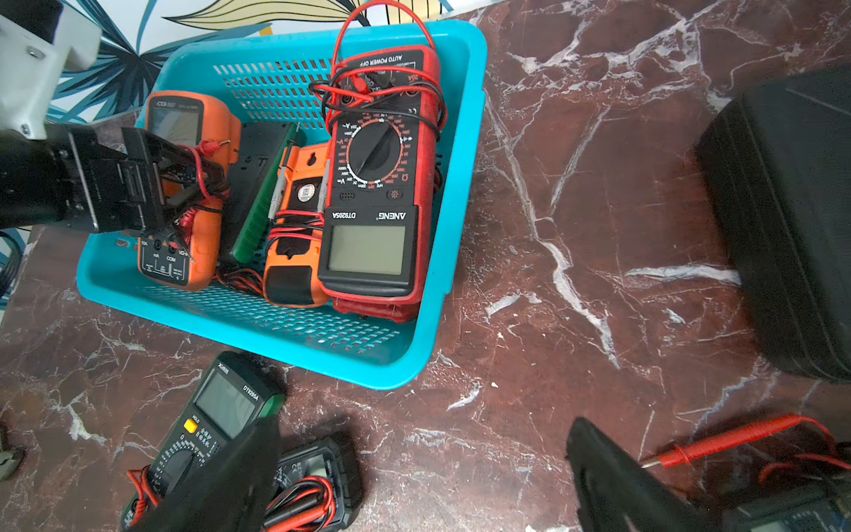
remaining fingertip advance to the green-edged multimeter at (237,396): 15 cm
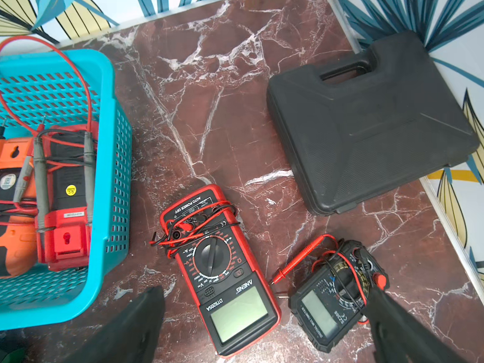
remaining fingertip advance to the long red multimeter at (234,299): 10 cm
